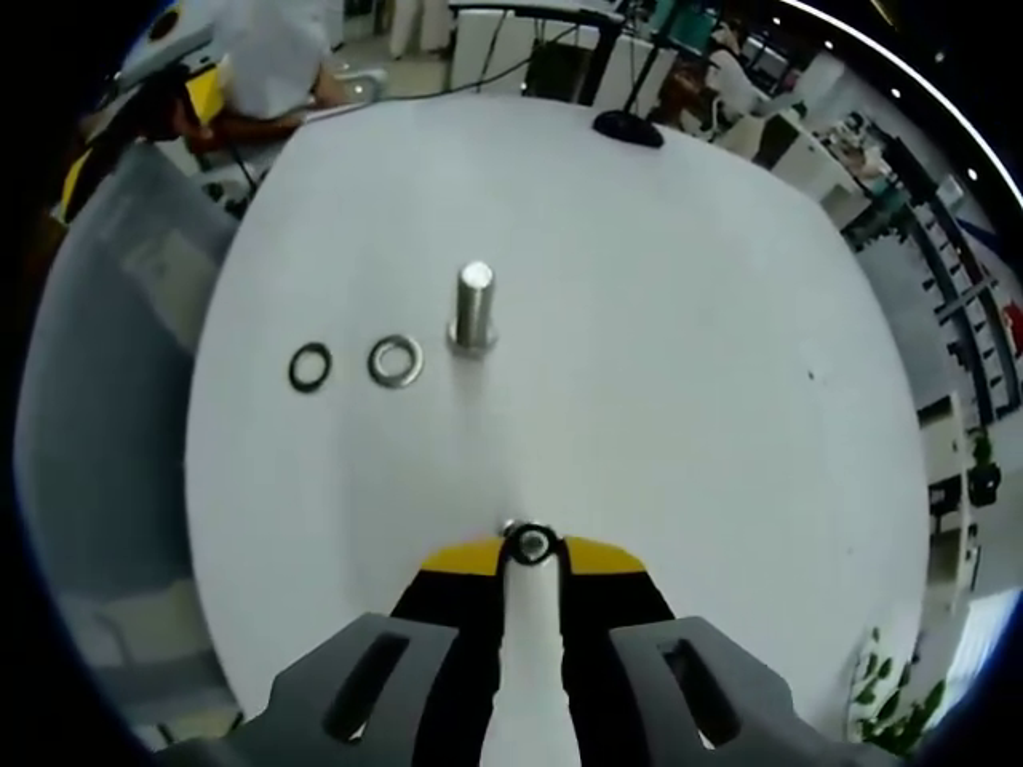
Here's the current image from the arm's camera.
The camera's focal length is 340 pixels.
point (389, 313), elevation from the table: 0.0 cm
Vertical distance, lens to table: 19.6 cm
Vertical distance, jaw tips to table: 5.9 cm
